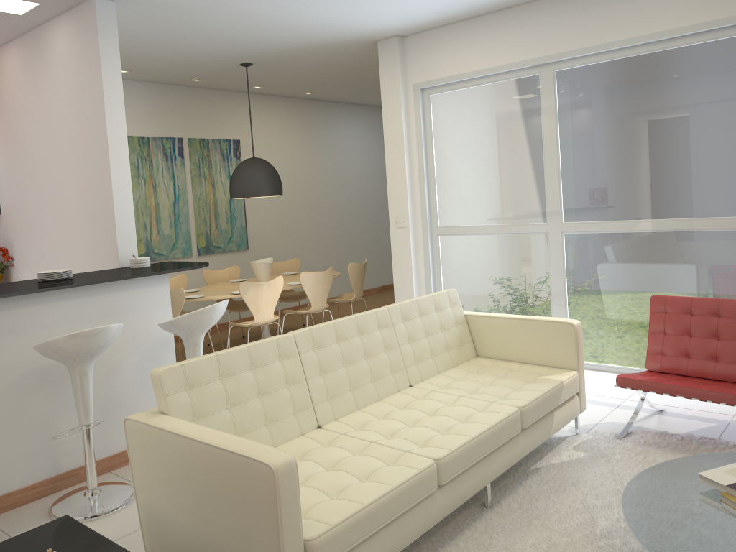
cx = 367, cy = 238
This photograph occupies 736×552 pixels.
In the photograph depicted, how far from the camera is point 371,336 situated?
3.71 meters

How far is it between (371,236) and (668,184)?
6.29 m

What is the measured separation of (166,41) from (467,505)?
484 cm

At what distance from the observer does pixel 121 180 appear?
4.75 meters

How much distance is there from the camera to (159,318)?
4273 millimetres

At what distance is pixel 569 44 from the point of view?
528 centimetres

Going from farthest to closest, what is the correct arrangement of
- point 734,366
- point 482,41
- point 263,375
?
1. point 482,41
2. point 734,366
3. point 263,375

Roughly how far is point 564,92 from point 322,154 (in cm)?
510

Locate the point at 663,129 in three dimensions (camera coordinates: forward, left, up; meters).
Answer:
(4.94, -2.29, 0.84)

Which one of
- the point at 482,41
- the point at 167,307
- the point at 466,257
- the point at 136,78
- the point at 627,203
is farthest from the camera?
the point at 136,78

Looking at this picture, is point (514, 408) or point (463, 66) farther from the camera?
point (463, 66)

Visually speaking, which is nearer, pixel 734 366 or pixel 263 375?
pixel 263 375

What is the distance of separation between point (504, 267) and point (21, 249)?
447 cm

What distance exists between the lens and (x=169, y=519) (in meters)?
2.53

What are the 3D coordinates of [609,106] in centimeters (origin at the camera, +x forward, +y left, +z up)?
(518, -197, 108)

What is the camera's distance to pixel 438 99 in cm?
624

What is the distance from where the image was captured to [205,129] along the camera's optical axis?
27.2 ft

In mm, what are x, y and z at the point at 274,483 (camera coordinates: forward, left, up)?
(2092, 306, -805)

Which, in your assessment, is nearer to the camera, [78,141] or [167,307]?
[167,307]

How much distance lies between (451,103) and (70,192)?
11.4 ft

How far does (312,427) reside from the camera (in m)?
3.20

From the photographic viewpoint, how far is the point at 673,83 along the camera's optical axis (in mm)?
4862

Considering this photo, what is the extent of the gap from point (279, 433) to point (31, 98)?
4.01 meters
